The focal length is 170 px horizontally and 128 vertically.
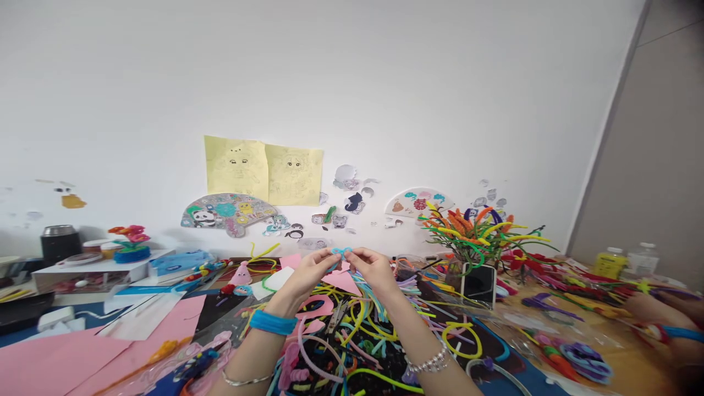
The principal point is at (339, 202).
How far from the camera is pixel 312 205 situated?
70.7 cm

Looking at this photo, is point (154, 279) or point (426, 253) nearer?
point (154, 279)

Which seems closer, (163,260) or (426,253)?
(163,260)

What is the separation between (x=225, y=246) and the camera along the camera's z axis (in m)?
0.696

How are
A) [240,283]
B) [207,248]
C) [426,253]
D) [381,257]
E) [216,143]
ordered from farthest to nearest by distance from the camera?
[426,253], [207,248], [216,143], [240,283], [381,257]

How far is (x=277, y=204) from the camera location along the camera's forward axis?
68.8cm

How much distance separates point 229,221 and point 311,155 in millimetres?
463

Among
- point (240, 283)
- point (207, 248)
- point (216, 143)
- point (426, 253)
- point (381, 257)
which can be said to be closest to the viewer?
point (381, 257)

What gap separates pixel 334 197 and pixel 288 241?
1.010 ft

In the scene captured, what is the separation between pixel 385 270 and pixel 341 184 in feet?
1.576

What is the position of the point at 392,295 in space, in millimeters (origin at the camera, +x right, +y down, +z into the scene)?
(82, 191, 268)

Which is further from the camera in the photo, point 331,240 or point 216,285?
point 331,240

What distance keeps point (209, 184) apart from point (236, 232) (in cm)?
25.9

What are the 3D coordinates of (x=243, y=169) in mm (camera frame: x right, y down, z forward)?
(-353, -162, 642)

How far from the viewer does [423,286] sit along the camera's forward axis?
0.539 metres

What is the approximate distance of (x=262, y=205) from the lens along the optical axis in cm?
66.8

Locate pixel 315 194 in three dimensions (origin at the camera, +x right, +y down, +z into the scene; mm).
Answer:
(-95, -42, 699)

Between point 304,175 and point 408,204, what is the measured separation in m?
0.476

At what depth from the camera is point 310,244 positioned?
74.2cm

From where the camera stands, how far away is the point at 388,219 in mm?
770

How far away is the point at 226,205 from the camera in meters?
0.659

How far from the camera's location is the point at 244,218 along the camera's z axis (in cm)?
67.0

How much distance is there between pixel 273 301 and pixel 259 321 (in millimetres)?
33
